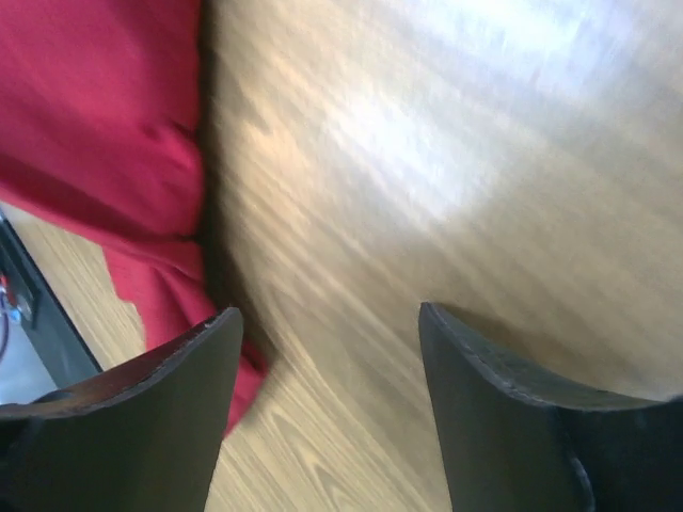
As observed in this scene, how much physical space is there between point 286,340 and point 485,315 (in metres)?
0.102

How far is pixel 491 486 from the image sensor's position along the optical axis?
0.253 feet

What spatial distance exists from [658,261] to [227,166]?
0.167 meters

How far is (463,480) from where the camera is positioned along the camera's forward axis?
0.315ft

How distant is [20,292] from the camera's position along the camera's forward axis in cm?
47.6

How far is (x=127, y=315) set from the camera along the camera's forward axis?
0.316 m

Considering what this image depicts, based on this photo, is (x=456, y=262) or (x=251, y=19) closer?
(x=456, y=262)

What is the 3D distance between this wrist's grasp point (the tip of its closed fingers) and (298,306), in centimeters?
4.5

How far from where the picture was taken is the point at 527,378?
8.1 centimetres

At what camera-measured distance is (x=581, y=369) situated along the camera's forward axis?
0.122 metres

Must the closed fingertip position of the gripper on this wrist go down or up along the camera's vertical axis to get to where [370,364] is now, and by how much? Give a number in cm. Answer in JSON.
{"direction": "down", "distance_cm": 2.4}

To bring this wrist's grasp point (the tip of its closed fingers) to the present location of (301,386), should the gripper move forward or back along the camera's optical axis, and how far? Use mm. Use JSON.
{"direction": "forward", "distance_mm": 57}

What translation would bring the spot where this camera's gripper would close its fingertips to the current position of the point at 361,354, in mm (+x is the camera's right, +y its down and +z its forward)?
(13, 20, 26)

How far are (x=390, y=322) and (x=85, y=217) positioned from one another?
0.131 metres

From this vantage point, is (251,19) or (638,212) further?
(251,19)

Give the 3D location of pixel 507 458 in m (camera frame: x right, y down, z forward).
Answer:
(0.027, 0.033, 0.069)

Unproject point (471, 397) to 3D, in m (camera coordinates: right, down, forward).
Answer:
(0.027, 0.029, 0.089)

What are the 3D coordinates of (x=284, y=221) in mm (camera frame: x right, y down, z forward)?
(-25, -16, 182)

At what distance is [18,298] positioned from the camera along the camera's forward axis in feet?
1.606

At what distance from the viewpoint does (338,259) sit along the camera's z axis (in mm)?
169

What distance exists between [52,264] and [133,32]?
1.067 feet

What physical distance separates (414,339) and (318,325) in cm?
4.8

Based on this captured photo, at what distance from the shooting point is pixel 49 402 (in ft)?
0.229

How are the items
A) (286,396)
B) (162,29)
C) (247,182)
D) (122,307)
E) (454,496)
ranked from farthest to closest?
1. (122,307)
2. (286,396)
3. (247,182)
4. (162,29)
5. (454,496)

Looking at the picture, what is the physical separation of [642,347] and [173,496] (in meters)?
0.121

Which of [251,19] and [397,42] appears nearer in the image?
[397,42]

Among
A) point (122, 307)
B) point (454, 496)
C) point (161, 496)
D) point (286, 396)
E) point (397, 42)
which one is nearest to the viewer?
point (161, 496)
